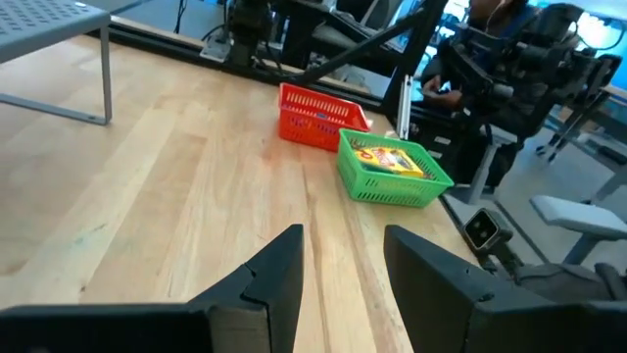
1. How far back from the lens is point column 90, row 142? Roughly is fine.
0.37 m
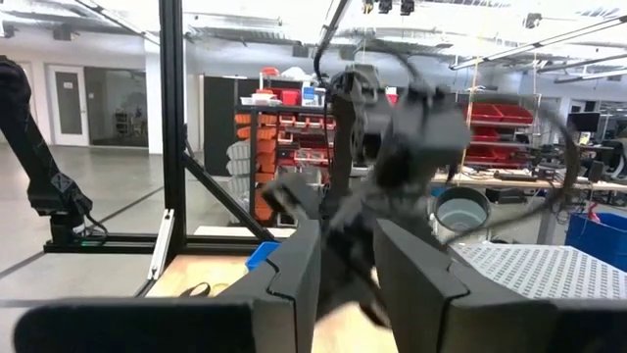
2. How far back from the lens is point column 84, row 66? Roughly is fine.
4.62 m
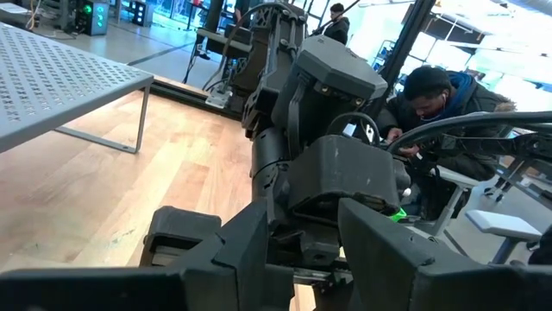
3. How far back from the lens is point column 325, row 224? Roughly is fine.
0.16 m
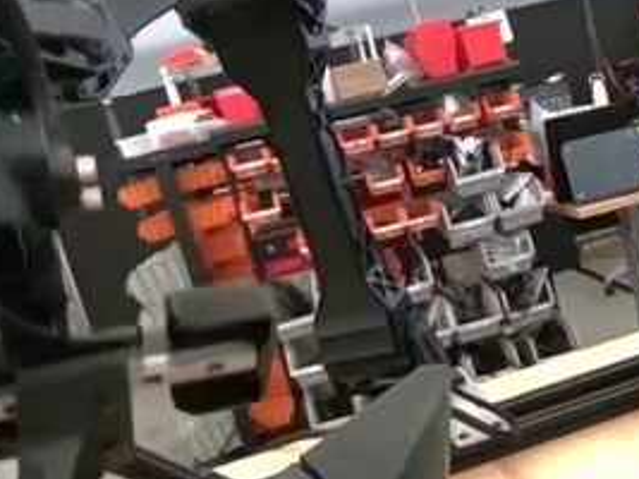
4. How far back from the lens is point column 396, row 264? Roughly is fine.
2.35 m
